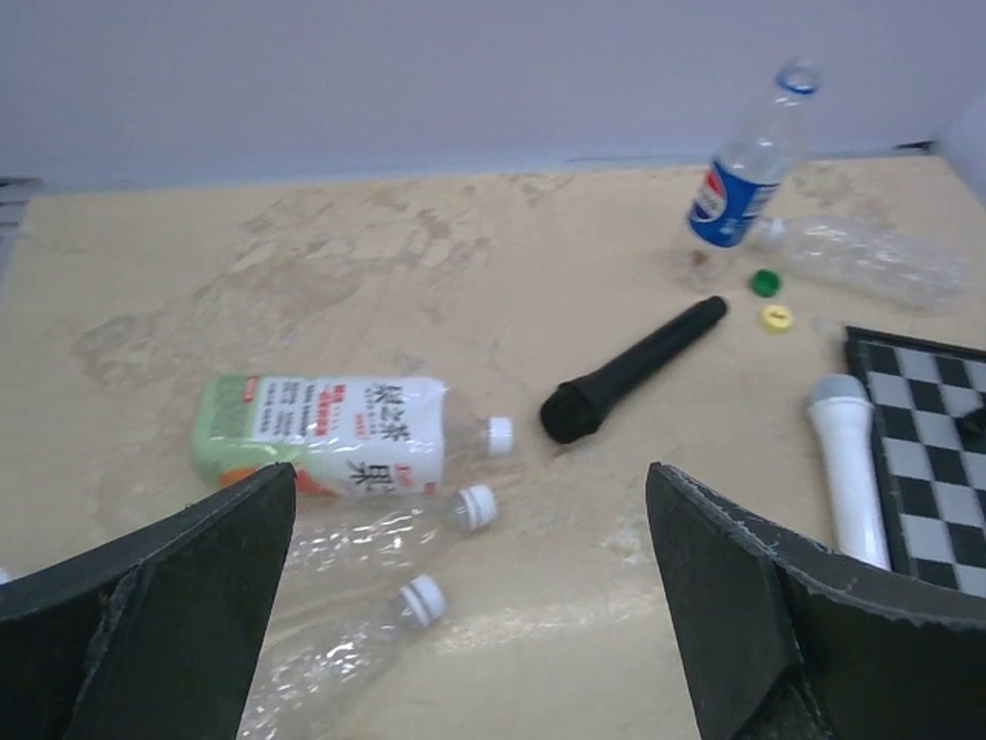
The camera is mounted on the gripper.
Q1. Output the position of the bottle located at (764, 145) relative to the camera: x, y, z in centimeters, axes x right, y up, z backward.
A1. (21.3, 18.6, -48.4)

